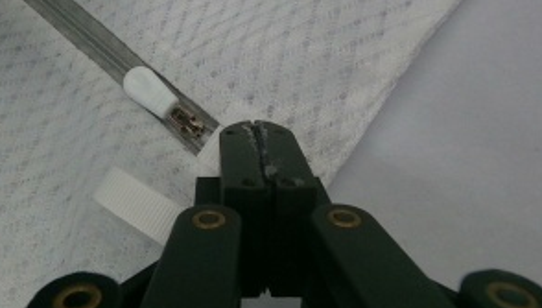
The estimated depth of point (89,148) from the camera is 5 inches.
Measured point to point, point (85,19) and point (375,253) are 5 inches apart.
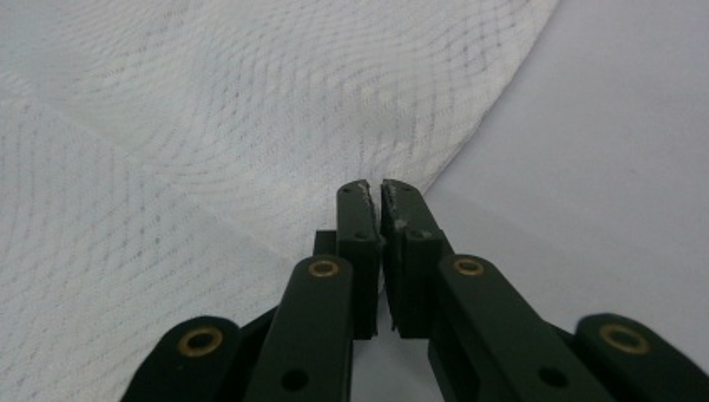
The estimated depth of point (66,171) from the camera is 6 inches.
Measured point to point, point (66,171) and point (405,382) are 6 inches apart.
